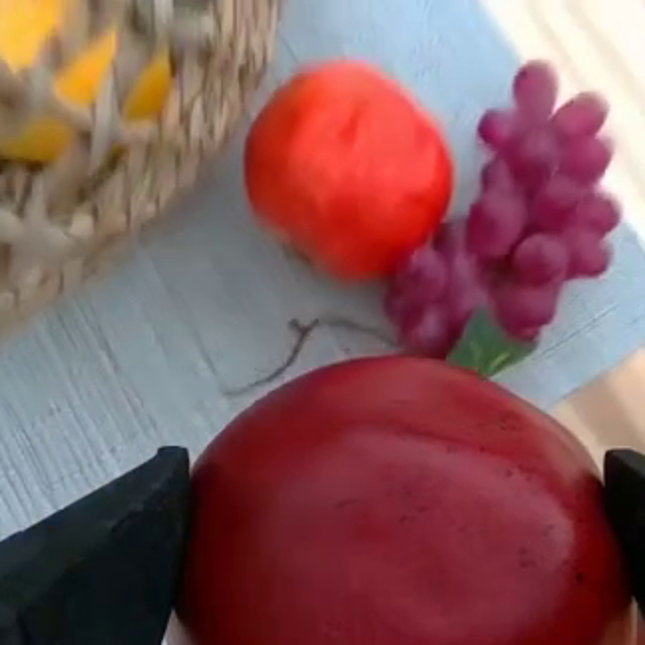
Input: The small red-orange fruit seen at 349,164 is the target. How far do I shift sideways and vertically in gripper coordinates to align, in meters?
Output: left 0.009 m; up 0.043 m
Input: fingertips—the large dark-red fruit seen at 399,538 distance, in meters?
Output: around 0.023 m
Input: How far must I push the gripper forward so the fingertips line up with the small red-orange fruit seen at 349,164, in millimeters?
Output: around 118 mm
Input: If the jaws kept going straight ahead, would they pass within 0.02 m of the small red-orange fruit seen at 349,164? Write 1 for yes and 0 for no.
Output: 0
